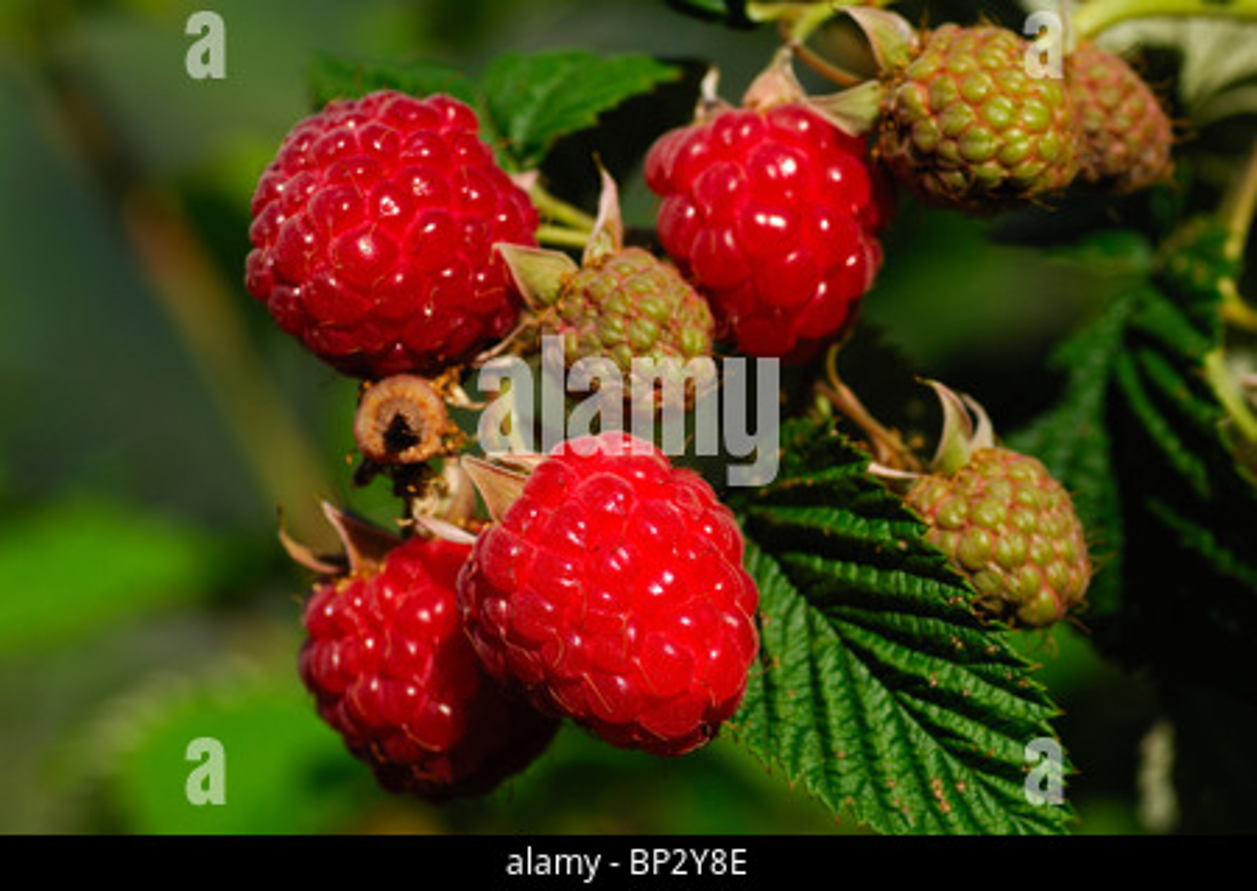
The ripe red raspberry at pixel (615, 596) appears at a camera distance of 0.12 metres.
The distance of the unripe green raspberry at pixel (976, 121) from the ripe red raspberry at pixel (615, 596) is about 0.04 metres.
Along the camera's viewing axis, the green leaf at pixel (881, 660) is 0.14 metres out.
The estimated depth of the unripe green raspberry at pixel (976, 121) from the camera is 0.13 metres.
